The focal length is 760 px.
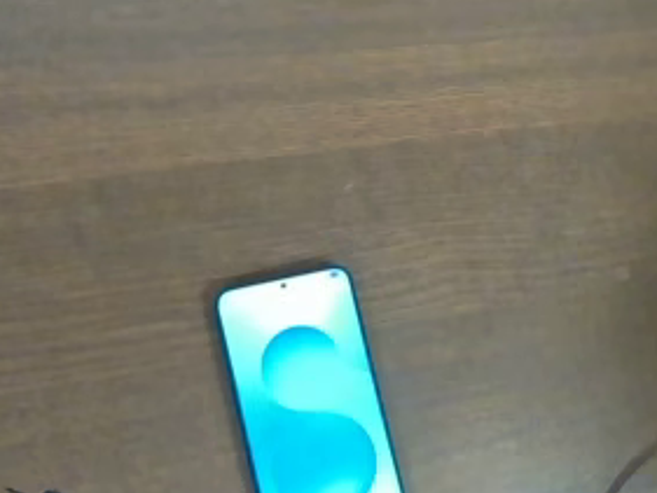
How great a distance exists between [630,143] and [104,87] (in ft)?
1.070

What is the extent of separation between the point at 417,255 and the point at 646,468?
19.4 centimetres

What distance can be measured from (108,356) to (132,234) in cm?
6.5

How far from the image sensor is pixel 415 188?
0.456 metres

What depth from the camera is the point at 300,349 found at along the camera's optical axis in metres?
0.414

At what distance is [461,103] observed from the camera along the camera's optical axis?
1.553 ft

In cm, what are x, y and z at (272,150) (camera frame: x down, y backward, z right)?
(-5.4, -44.6, -3.0)

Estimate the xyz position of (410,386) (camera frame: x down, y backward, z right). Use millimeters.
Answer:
(80, -428, 47)

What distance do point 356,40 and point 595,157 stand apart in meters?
0.170

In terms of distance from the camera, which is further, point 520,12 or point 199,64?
point 520,12

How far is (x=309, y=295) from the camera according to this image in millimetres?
421

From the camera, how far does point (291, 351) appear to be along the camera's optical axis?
41.3 cm

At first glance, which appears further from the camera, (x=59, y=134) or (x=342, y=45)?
(x=342, y=45)

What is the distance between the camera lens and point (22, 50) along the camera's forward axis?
0.435m

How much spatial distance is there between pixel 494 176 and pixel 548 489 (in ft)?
0.631

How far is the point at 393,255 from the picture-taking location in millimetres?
444

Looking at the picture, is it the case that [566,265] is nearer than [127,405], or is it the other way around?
[127,405]

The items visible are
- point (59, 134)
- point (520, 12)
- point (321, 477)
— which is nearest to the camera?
point (321, 477)

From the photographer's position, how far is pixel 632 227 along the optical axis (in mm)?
475

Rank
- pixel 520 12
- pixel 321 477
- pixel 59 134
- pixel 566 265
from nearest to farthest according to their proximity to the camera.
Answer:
pixel 321 477 < pixel 59 134 < pixel 566 265 < pixel 520 12

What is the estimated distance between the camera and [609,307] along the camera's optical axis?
460mm

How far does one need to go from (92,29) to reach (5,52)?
0.046m

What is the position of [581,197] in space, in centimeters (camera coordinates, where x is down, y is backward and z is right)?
(-3.2, -47.4, 16.2)
